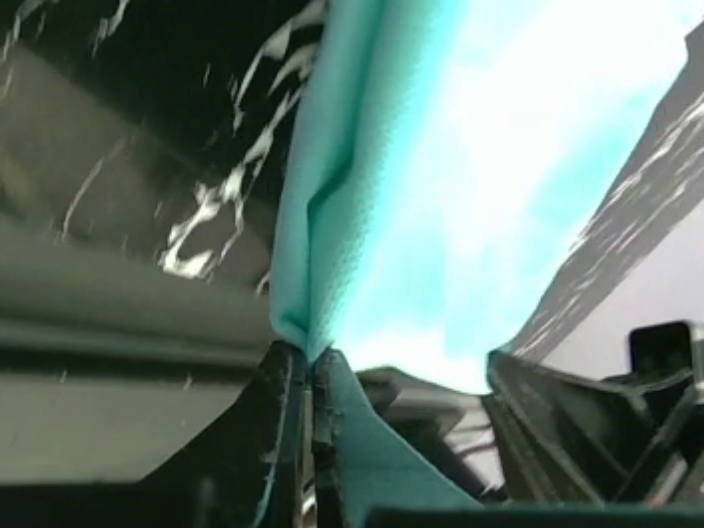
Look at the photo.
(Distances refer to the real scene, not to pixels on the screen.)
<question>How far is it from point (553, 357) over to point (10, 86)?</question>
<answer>~713 mm</answer>
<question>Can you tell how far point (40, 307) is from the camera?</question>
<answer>Approximately 192 mm.</answer>
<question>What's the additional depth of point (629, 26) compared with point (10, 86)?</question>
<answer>94 mm farther.</answer>
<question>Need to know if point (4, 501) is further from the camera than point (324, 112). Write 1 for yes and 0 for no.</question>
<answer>0</answer>
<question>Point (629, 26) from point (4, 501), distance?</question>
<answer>About 237 mm, straight-line.</answer>
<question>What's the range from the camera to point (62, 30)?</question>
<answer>140 mm from the camera.</answer>
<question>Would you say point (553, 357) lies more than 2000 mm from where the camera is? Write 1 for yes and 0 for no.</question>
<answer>0</answer>
